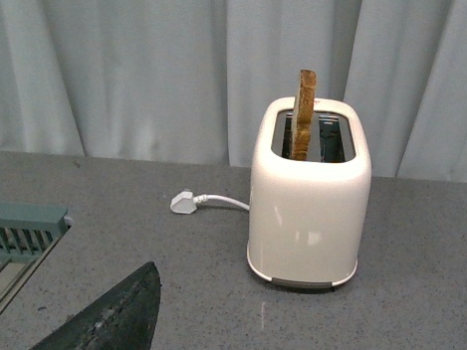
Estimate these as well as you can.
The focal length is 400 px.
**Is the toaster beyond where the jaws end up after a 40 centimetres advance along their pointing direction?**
No.

